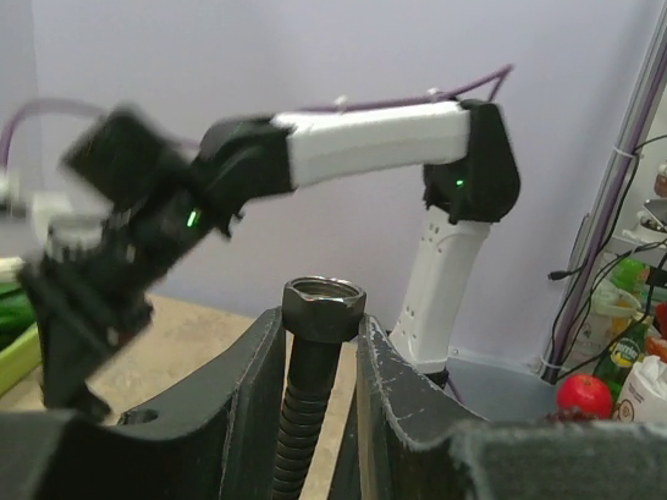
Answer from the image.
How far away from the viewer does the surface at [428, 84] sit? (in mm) 751 mm
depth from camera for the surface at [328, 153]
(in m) 0.394 m
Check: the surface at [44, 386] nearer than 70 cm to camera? yes
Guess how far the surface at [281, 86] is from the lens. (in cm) 80.2 cm
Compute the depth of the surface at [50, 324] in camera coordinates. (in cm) 37.5 cm
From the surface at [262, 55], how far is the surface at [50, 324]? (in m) 0.575 m
